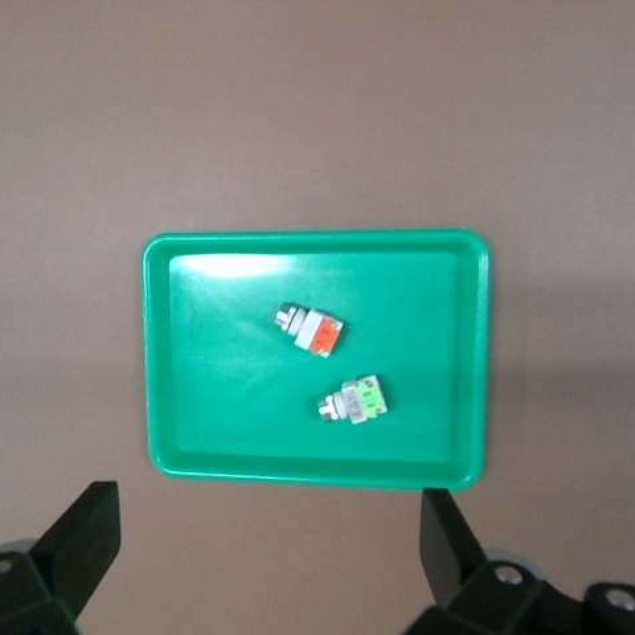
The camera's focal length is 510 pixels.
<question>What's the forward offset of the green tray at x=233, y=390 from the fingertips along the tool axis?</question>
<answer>37.7 centimetres</answer>
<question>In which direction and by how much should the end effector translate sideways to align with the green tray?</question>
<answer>Left 6.4 centimetres</answer>
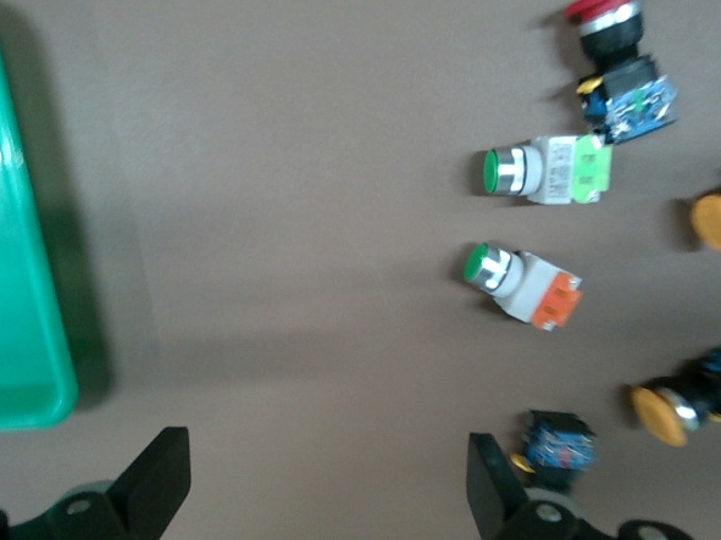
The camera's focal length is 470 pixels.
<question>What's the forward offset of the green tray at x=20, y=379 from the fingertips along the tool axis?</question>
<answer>14.9 centimetres</answer>
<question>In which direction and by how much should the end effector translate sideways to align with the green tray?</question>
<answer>Left 21.7 centimetres</answer>
